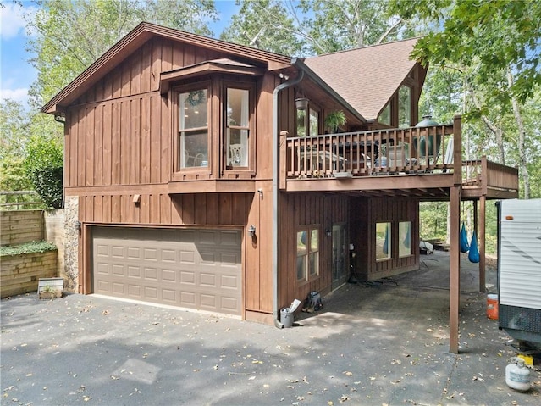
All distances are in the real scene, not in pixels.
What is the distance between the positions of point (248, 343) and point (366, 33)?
78.0 ft

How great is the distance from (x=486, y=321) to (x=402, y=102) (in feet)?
28.4

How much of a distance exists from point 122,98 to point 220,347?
682 cm

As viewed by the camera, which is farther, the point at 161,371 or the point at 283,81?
the point at 283,81

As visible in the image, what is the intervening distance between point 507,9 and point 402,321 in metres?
6.20

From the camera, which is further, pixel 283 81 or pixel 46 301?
pixel 46 301

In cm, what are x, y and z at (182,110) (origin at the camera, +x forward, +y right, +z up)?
(758, -202, 212)

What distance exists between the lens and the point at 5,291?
8924 millimetres

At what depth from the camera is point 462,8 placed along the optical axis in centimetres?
523

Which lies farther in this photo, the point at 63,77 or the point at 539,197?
the point at 539,197

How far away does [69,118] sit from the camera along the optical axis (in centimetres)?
970

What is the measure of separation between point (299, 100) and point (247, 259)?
373cm

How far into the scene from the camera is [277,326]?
6789mm

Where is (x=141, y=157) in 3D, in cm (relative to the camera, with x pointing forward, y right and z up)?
(843, -329, 117)

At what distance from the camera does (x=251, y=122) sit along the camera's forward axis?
283 inches

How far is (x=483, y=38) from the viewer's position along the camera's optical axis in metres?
7.47

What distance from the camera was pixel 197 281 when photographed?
796 centimetres

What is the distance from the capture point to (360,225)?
1145cm

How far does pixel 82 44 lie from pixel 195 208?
1739 centimetres

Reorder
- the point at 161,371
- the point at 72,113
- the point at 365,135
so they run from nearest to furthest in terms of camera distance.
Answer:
the point at 161,371, the point at 365,135, the point at 72,113

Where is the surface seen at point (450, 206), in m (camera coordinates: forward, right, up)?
(5.79, 3.17, -0.06)

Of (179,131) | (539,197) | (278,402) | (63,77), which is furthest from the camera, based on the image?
(539,197)

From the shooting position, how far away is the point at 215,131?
22.7 ft
